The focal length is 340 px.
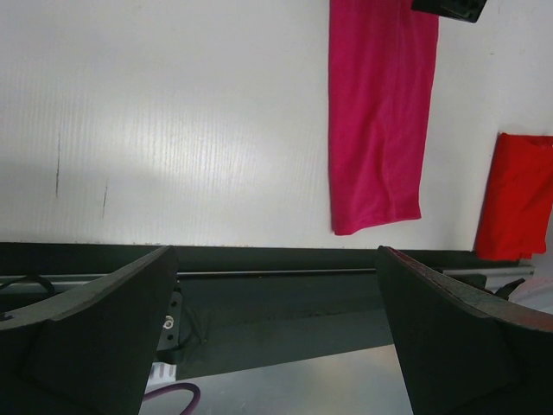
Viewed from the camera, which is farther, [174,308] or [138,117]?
[174,308]

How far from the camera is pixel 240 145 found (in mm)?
381

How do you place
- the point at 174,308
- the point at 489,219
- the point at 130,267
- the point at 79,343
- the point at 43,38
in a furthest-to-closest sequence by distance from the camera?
the point at 489,219 → the point at 174,308 → the point at 43,38 → the point at 130,267 → the point at 79,343

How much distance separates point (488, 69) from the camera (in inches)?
22.14

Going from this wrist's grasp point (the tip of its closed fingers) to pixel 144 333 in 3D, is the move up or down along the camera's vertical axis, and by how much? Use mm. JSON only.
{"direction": "down", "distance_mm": 24}

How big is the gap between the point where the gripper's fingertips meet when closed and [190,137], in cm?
24.3

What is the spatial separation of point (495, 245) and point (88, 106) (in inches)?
26.98

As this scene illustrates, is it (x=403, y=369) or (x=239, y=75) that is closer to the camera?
(x=403, y=369)

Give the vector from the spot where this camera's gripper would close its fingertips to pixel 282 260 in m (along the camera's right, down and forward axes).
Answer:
(0.007, 0.045, 0.296)

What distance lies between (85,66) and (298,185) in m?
0.26

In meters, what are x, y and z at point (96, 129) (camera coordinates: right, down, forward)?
(-0.170, -0.078, 0.312)

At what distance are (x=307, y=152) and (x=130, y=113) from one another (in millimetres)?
205

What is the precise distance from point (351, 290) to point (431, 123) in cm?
28.6

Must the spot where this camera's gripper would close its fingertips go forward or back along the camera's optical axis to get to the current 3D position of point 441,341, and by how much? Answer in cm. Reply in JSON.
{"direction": "back", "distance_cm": 6.0}

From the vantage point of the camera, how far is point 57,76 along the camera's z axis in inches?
11.44

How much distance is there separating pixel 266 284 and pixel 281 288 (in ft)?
0.08

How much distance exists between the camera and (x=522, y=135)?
65.1cm

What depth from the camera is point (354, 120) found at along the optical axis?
43.9 cm

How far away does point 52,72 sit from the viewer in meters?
0.29

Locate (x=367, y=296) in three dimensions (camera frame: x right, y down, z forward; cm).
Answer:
(13.8, 13.0, 52.8)

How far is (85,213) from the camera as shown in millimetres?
323

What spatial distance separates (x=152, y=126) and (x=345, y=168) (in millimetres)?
240

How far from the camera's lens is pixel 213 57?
348mm

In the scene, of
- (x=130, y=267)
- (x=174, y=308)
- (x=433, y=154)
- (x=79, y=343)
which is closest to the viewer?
(x=79, y=343)

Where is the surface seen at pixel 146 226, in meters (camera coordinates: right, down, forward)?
(-0.138, 0.015, 0.352)

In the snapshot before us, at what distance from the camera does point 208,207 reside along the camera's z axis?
14.94 inches
